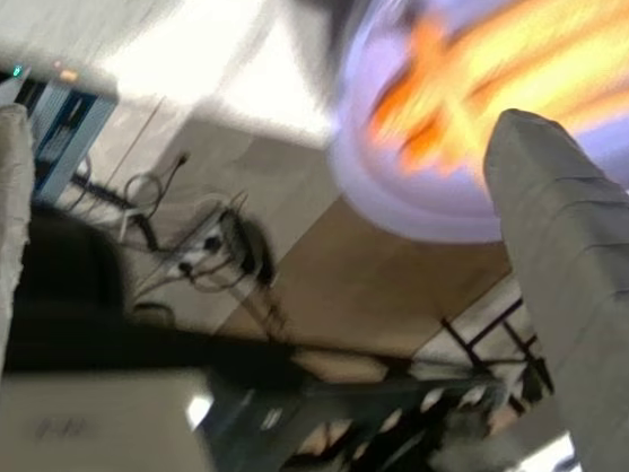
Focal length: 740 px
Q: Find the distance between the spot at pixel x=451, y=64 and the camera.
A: I'd estimate 9.3 inches.
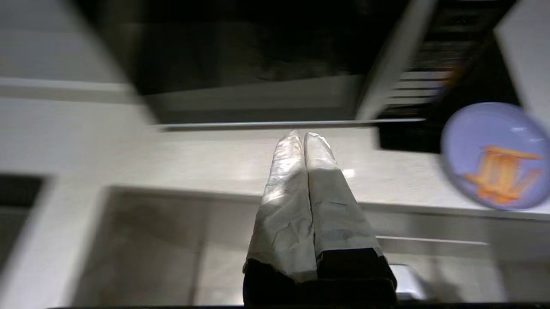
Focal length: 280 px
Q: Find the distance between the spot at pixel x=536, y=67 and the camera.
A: I'd estimate 24.1 inches.
